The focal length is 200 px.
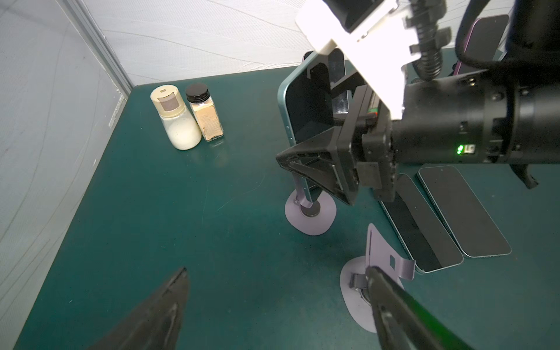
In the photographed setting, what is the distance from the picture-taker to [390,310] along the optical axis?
77mm

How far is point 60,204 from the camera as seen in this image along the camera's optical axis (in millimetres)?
367

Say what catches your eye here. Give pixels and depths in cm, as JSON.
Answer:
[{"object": "empty lavender stand", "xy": [385, 260], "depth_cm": 20.6}, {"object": "lavender phone stand", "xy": [311, 213], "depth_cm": 32.5}, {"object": "teal-edged phone", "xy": [304, 115], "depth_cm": 17.6}]

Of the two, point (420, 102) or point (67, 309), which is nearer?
point (420, 102)

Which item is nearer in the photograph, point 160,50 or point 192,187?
point 192,187

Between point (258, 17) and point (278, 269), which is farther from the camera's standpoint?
point (258, 17)

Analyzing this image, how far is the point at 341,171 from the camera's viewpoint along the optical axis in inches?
5.55

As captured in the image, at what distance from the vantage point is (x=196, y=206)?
348 millimetres

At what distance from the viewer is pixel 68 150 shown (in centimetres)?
39.7

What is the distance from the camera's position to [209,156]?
41.4cm

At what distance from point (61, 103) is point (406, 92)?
1.940 ft

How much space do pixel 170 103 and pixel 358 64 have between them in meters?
0.334

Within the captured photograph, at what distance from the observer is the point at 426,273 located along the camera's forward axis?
0.274 meters

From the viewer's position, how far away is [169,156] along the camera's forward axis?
16.50 inches

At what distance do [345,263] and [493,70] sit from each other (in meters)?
0.253

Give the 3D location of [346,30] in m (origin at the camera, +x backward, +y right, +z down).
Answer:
(-0.113, 0.041, -0.074)

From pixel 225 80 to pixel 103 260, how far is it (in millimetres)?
484

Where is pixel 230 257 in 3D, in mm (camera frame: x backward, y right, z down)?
(-297, -69, 127)
